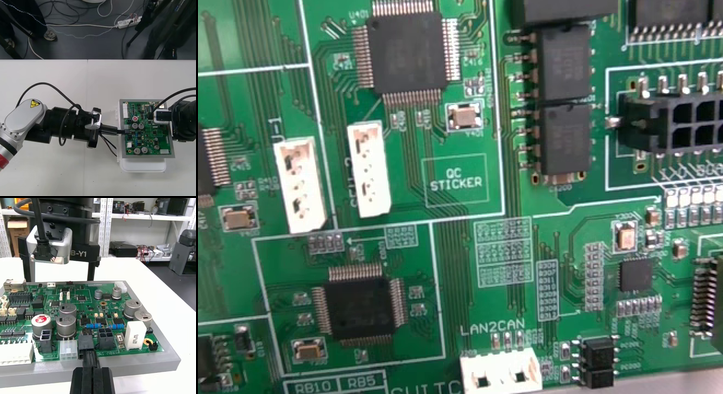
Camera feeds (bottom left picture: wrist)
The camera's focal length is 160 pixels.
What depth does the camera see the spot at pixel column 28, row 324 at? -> 0.162 m
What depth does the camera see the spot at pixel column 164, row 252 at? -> 2.629 m
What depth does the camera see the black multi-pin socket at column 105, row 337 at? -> 0.133 m
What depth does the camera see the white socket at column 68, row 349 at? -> 0.127 m
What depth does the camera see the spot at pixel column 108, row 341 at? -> 0.134 m
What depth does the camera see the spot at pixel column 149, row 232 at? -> 2.736 m
